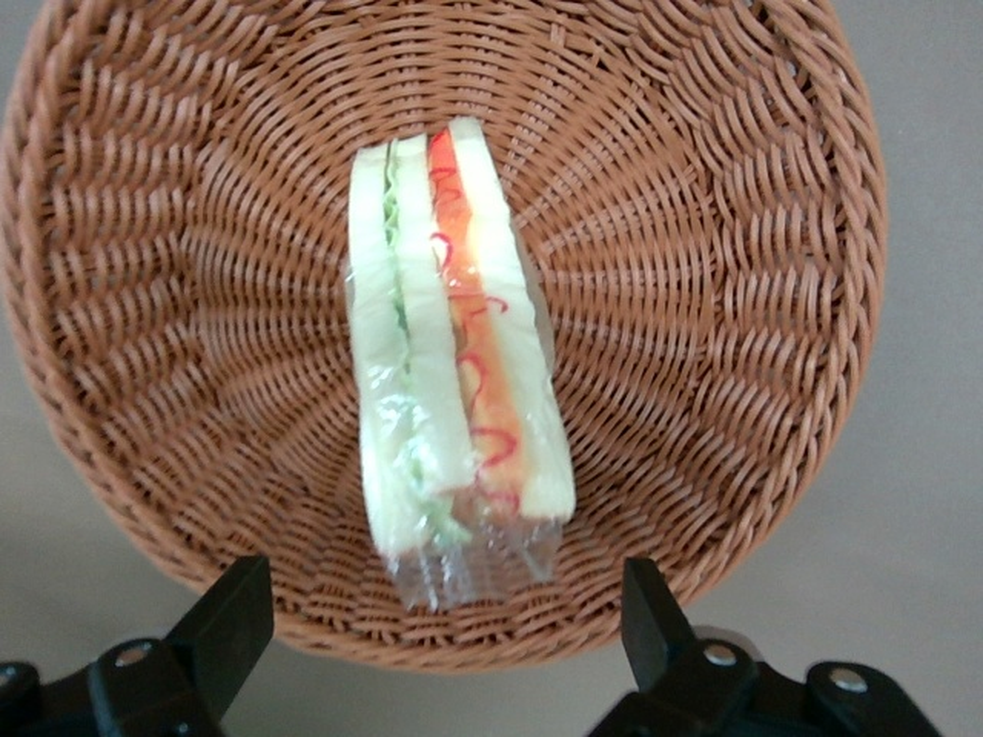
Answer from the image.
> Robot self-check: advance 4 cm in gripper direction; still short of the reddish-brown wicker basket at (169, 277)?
yes
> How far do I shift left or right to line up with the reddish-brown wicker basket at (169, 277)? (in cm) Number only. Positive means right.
-11.9
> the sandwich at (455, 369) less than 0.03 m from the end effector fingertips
no
